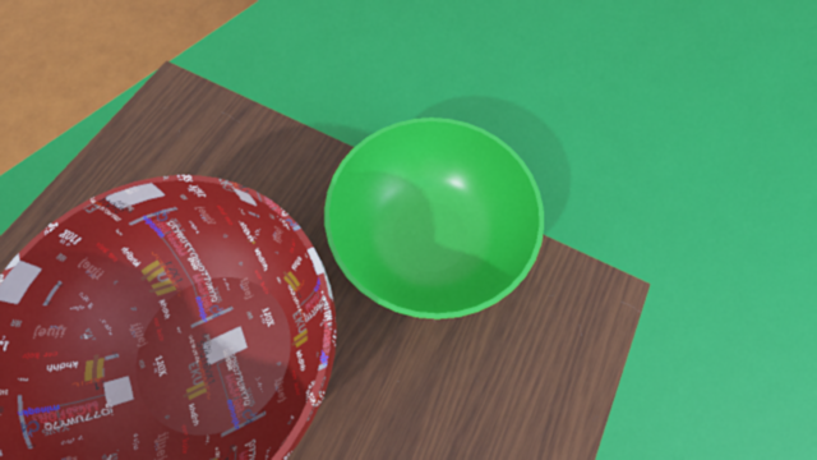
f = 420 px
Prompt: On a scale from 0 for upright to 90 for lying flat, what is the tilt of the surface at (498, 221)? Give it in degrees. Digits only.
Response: 42

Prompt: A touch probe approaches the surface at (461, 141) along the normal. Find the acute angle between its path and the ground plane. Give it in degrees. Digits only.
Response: 20

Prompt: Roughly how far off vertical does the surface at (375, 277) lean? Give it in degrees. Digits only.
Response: 36

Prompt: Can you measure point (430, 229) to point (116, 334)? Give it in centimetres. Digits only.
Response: 22.5

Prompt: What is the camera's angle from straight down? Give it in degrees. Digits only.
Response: 22

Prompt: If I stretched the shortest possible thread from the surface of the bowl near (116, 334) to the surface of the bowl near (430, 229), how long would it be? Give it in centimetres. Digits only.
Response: 1.0

